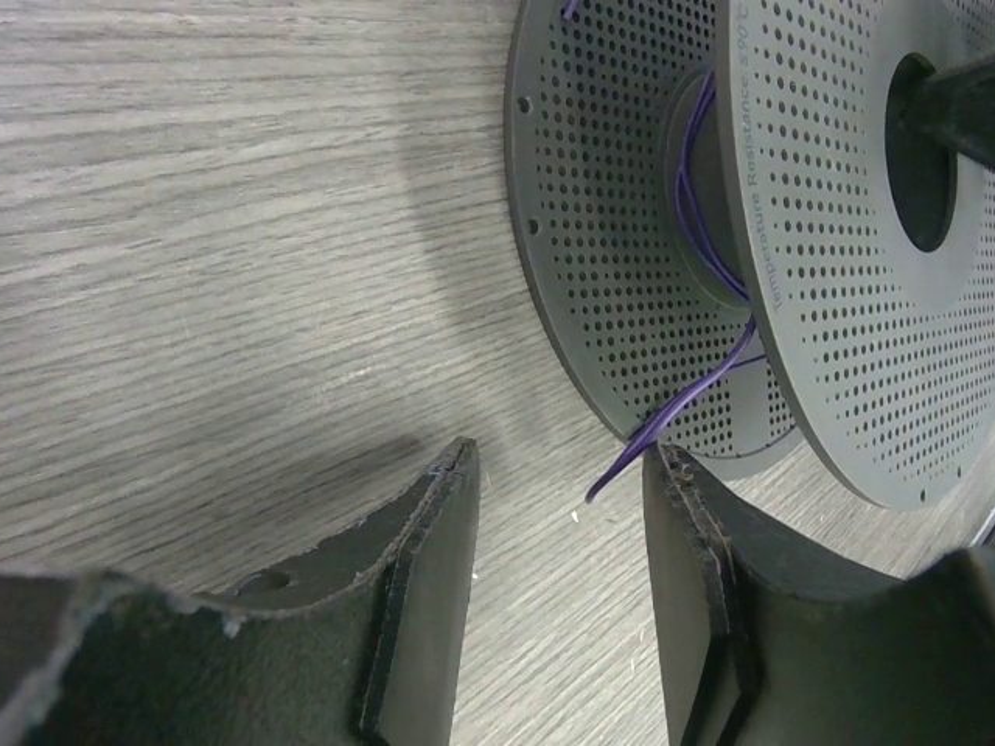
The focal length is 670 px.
Measured left/right from the fingertips, the grey spool seen at column 641, row 325 sits 20mm to the right.
Ignoring sideways offset, the grey spool seen at column 641, row 325 is ahead of the fingertips along the tool axis by 56mm.
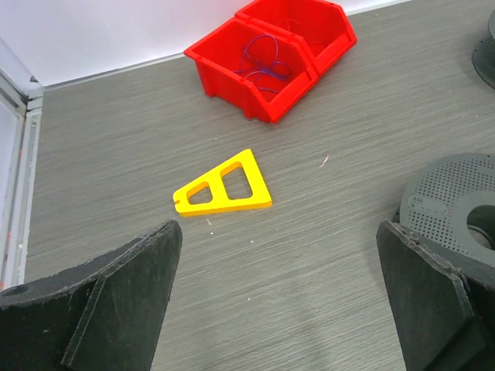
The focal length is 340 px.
Measured left/right from the fingertips, the grey spool seen at column 478, row 199 sits 216mm to the right.
Ignoring sideways offset, the yellow triangle seen at column 221, row 205 is ahead of the fingertips along the tool axis by 187mm.
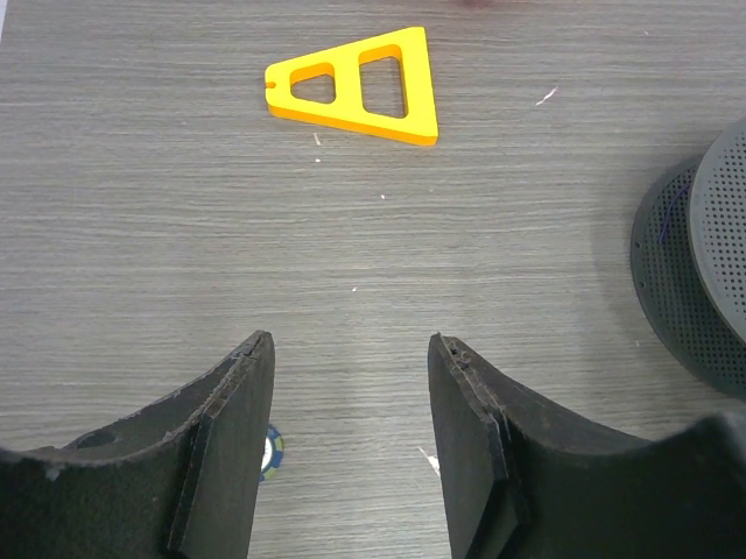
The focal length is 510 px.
Measured left/right from the fingertips, the grey spool seen at column 692, row 331 sits 236mm to the right.
Ignoring sideways offset, the grey spool seen at column 692, row 331 is ahead of the fingertips along the tool axis by 120mm.
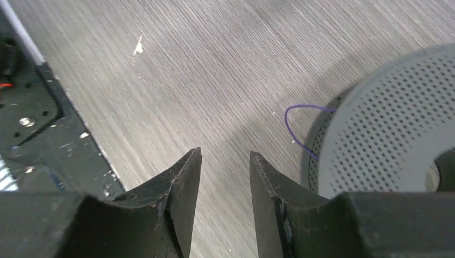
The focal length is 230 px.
Measured left/right from the fingertips, the grey spool seen at column 389, row 134 sits 115mm to the right.
Ignoring sideways offset, the grey spool seen at column 389, row 134 is ahead of the fingertips along the tool axis by 18mm.
